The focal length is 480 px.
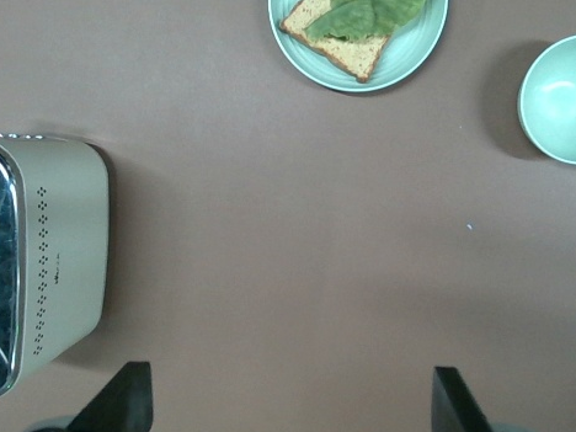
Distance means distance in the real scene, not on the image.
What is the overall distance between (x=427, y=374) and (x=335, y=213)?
234mm

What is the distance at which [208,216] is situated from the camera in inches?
23.55

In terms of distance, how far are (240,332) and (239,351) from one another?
0.97 inches

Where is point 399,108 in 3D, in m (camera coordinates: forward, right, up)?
(0.552, 0.131, 0.126)

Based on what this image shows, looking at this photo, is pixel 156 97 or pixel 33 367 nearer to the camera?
pixel 33 367

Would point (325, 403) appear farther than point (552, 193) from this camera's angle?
Yes

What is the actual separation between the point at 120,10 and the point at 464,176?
1.494 ft

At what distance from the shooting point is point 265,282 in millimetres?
600

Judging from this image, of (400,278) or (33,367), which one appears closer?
(33,367)

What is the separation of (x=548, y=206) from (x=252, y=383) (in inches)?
16.80

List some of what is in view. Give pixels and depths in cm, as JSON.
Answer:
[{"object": "toaster", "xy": [11, 262], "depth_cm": 44.5}]

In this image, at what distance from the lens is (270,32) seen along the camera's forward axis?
56.0 cm

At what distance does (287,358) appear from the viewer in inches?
23.96

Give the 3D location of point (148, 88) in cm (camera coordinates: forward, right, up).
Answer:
(58.6, -16.8, 15.5)

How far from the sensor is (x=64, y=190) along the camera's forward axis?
50.2 cm

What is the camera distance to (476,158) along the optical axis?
0.547 meters

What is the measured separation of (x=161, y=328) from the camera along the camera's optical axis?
62.5 centimetres

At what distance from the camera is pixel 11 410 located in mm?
666
